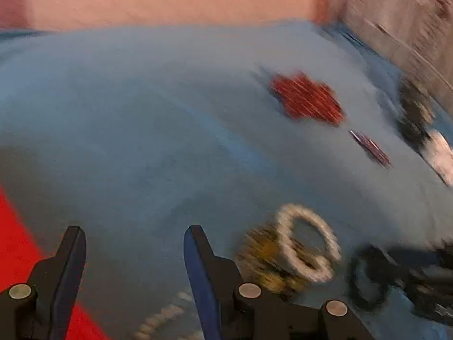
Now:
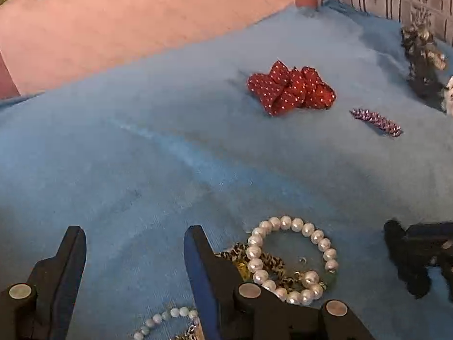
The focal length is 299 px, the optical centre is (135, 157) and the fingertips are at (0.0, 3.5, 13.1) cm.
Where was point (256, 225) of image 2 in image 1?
[282, 210]
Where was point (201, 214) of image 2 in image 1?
[233, 192]
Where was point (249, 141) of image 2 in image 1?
[272, 136]
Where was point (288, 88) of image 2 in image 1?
[311, 99]
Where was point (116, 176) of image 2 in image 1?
[151, 138]
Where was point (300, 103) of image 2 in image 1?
[317, 115]
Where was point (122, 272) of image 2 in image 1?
[153, 240]
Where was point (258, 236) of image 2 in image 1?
[284, 218]
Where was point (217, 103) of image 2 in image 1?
[243, 92]
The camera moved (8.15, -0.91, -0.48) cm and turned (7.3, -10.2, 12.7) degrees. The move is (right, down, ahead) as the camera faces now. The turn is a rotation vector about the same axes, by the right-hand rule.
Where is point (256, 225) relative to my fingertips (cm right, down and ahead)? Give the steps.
In image 1: (282, 210)
Lens distortion: too large to triangulate
Estimated depth: about 20.1 cm
Right of the camera: about 8.8 cm
Down from the camera: about 5.0 cm
From the fingertips = (right, down, depth) - fingertips = (8.8, 5.0, 20.1) - (0.0, 3.5, 13.1) = (8.8, 1.5, 7.0) cm
Is that point where the fingertips would close? no
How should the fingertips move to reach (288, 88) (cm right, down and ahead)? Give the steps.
In image 1: (311, 99)
Lens distortion: too large to triangulate
Estimated depth: about 27.3 cm
Right of the camera: about 15.7 cm
Down from the camera: about -7.1 cm
From the fingertips = (right, down, depth) - fingertips = (15.7, -7.1, 27.3) - (0.0, 3.5, 13.1) = (15.7, -10.6, 14.2) cm
Is that point where the fingertips would close? no
